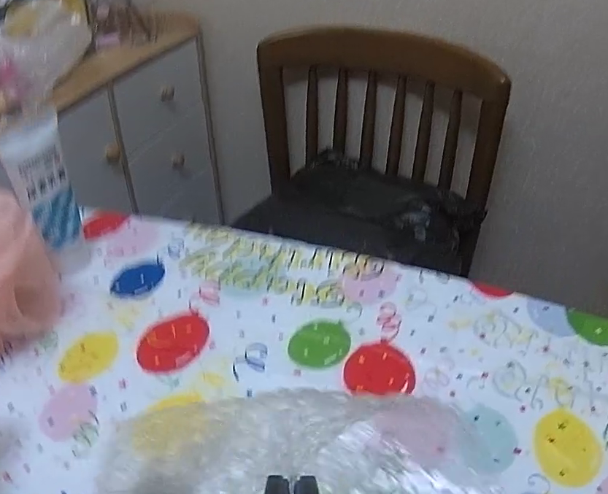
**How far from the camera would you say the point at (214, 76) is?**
Depth: 1070 millimetres.

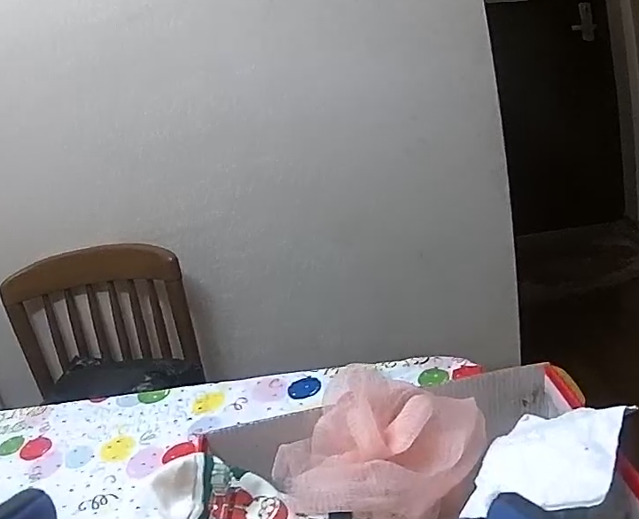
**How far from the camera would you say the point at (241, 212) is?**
Depth: 1422 millimetres.

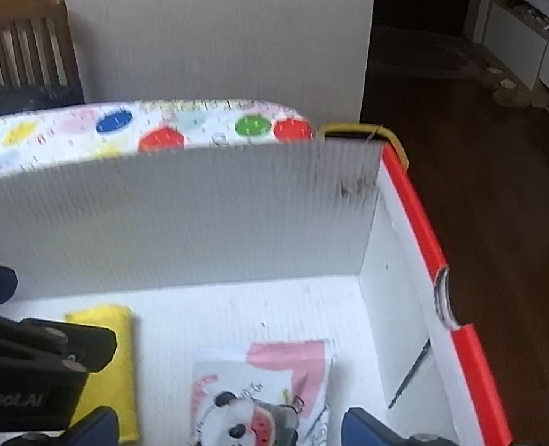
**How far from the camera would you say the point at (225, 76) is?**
Depth: 1205 millimetres.

